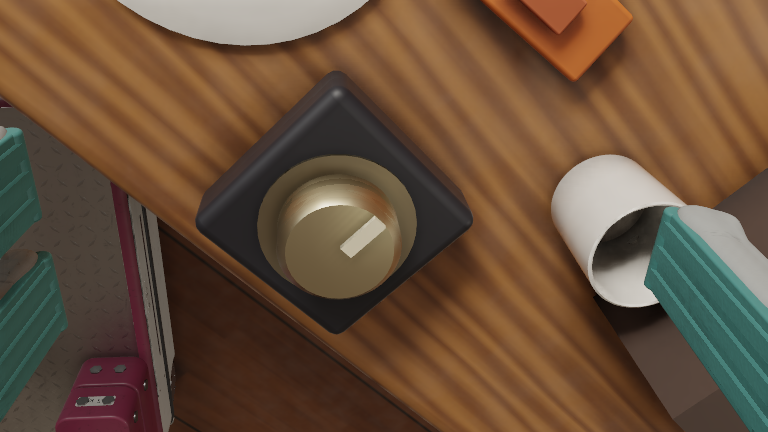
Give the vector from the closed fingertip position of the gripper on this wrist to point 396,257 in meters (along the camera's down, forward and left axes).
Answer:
(0.024, 0.323, -0.014)

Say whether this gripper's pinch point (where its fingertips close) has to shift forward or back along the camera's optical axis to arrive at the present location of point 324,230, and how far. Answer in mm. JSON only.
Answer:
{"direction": "forward", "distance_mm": 302}

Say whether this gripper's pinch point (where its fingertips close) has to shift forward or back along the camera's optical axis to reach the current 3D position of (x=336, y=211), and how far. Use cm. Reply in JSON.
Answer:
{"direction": "forward", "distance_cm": 29.8}

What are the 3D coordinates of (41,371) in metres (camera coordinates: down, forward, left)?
(0.290, 1.237, 0.638)

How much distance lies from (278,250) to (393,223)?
7.9 cm

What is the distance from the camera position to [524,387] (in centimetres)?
64.4

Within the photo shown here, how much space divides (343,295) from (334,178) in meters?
0.08

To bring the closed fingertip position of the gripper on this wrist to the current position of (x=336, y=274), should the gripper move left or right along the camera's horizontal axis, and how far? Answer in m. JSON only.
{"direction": "left", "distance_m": 0.027}

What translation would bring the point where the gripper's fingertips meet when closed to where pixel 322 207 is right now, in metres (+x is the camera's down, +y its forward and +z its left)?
(-0.010, 0.296, 0.034)

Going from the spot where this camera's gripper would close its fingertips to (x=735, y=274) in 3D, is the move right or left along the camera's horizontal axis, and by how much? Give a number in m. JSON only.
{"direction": "right", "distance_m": 0.064}

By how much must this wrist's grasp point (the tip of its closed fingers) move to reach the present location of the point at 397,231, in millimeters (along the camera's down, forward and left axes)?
(6, 316, -15)

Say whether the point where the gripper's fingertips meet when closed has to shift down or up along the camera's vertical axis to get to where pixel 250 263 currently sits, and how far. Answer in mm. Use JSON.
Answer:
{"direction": "down", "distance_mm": 30}

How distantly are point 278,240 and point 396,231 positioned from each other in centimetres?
7.9

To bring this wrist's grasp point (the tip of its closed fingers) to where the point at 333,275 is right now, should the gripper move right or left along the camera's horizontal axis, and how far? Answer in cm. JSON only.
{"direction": "left", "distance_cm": 2.9}

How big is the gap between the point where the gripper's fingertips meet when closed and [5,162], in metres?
0.06

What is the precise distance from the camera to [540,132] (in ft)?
1.71

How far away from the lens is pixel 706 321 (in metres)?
0.11

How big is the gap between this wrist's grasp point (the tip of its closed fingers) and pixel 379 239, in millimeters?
310

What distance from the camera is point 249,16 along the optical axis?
447mm

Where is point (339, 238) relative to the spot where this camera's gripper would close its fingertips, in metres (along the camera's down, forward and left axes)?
(0.010, 0.305, 0.024)
